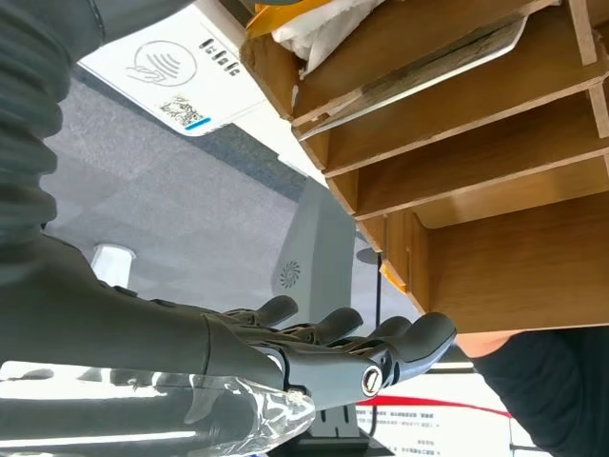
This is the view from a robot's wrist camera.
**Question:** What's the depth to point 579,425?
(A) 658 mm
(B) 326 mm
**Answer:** A

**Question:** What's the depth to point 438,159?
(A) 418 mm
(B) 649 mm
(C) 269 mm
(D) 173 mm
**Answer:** D

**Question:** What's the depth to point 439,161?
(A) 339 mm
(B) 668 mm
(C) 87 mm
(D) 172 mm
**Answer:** D

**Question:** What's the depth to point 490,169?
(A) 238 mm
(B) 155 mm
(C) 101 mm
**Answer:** B

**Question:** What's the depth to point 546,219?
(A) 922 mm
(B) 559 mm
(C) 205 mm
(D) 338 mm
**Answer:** C

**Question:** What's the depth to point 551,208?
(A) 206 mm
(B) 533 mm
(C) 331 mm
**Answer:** A

